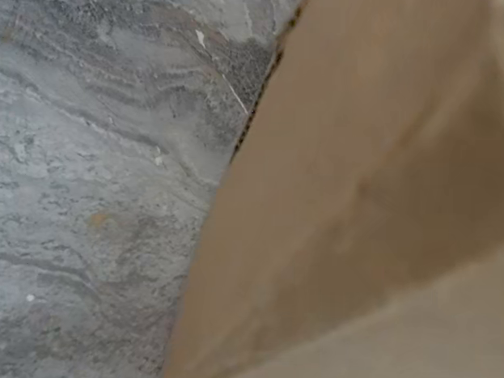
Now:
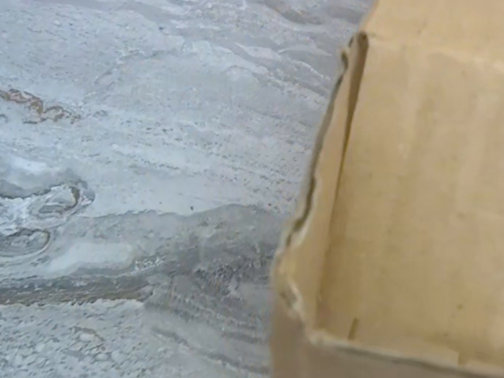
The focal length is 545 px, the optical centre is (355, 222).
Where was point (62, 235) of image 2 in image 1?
out of view
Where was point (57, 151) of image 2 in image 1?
out of view
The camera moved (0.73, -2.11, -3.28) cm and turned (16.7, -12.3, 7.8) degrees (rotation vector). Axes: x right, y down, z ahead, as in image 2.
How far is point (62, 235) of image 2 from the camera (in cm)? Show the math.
Match in image 1: out of view, so can't triangulate
Estimated depth ≈ 25.1 cm
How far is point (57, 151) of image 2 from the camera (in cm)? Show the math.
Match in image 1: out of view, so can't triangulate
Estimated depth ≈ 28.1 cm
